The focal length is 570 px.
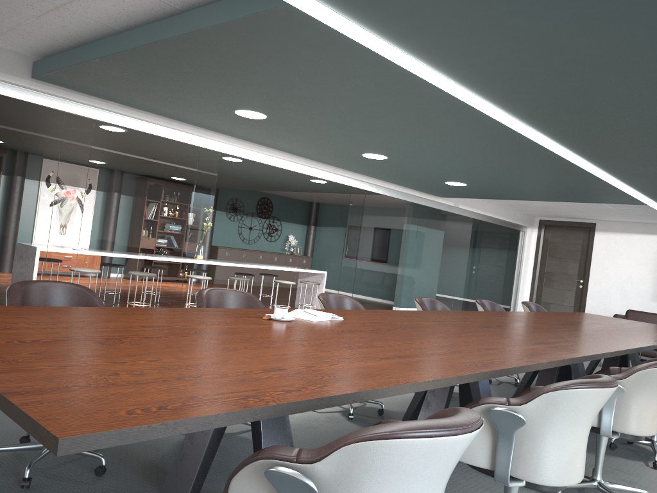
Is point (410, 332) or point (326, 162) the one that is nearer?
point (410, 332)

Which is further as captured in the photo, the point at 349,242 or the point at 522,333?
the point at 349,242

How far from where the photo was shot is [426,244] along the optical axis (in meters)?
8.42

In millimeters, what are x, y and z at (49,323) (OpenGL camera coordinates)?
(-931, -256, -1900)

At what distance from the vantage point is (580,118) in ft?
11.1

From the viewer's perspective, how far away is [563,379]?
181 inches

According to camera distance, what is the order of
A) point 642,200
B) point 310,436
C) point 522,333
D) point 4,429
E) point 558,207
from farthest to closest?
point 558,207 → point 642,200 → point 522,333 → point 310,436 → point 4,429

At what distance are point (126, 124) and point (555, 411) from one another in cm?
418

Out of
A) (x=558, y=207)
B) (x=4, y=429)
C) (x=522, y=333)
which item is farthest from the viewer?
(x=558, y=207)

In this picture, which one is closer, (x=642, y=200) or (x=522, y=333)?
(x=522, y=333)

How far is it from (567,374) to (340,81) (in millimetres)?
3005

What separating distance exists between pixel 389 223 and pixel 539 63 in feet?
16.9

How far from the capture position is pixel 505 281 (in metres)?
10.5

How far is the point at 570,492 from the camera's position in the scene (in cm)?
289

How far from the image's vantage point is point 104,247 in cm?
481

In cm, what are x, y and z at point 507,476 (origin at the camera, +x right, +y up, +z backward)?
(59, -75, -187)

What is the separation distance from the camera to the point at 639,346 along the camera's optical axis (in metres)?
3.64

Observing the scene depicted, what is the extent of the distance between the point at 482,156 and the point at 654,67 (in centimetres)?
247

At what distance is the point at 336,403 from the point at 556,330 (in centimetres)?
303

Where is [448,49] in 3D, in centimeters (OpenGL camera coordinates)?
(54, 89, -256)

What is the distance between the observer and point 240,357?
1.75m

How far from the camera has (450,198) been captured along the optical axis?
340 inches

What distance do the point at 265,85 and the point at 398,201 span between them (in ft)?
14.7
